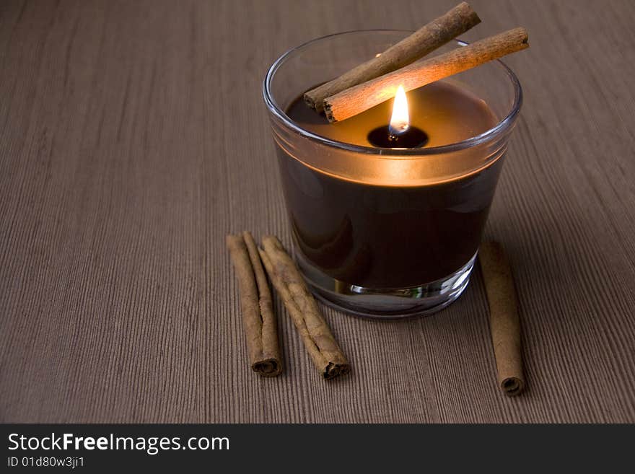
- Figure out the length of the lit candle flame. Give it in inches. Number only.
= 0.7
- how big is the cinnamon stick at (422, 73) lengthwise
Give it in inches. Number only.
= 3.1
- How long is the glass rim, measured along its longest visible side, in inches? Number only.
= 3.5
